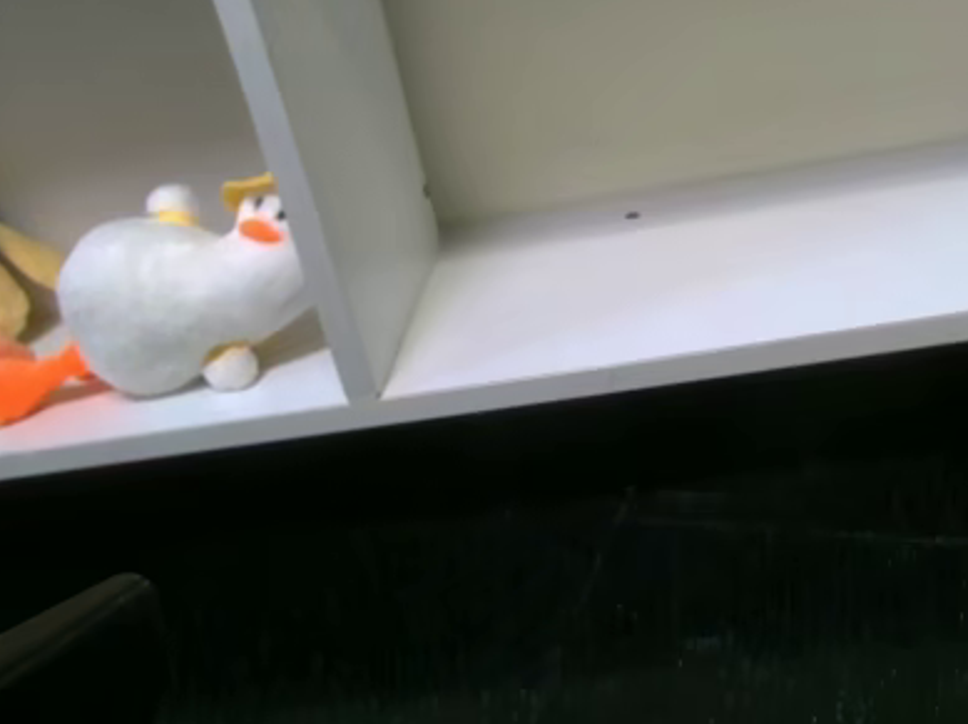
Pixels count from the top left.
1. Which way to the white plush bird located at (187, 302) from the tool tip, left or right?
left
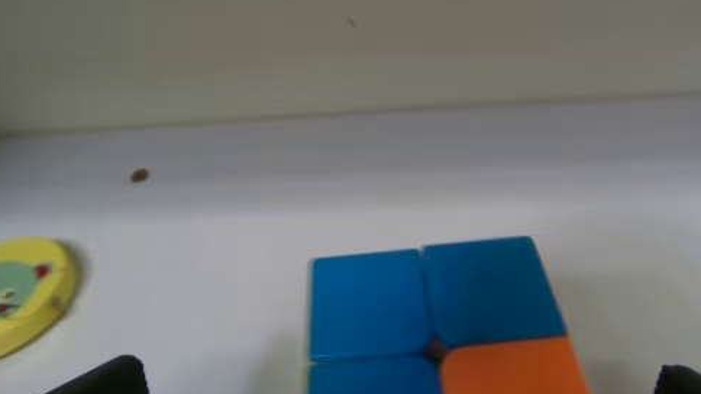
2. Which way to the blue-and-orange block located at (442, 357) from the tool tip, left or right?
right
